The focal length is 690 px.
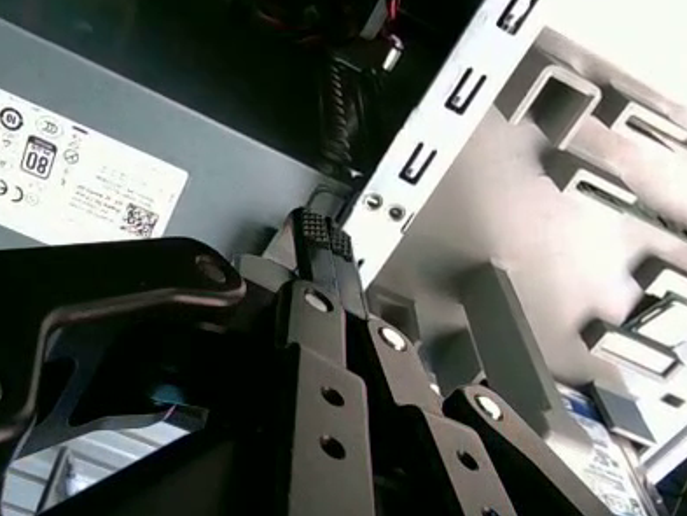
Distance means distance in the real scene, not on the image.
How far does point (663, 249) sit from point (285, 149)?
10.90 inches

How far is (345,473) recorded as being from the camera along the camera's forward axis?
7.9cm

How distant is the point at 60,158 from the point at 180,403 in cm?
11.4

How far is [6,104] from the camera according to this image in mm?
189

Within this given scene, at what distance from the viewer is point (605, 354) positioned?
16.60 inches

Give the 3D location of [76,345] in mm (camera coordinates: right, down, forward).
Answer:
(-36, 12, 90)

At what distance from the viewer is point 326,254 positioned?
0.502 ft

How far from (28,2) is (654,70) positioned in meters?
0.289

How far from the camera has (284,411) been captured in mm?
87

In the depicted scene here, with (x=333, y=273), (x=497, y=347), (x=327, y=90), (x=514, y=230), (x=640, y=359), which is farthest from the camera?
(x=640, y=359)

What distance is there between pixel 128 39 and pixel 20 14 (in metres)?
0.035

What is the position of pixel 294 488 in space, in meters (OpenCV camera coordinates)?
(-0.005, 0.024, 0.072)

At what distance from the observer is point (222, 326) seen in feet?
0.375

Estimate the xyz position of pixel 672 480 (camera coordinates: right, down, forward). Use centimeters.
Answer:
(76.1, 51.8, 165.0)

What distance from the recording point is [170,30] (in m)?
0.241

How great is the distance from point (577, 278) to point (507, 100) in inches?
5.09

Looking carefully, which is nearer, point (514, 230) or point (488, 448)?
point (488, 448)

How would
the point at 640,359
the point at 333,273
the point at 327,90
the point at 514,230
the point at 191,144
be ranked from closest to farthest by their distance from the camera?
the point at 333,273
the point at 191,144
the point at 327,90
the point at 514,230
the point at 640,359

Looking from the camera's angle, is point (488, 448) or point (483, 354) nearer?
point (488, 448)

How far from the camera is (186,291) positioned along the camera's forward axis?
107mm

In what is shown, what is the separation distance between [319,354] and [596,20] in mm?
295

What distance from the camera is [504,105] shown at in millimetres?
331

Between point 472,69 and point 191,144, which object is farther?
point 191,144
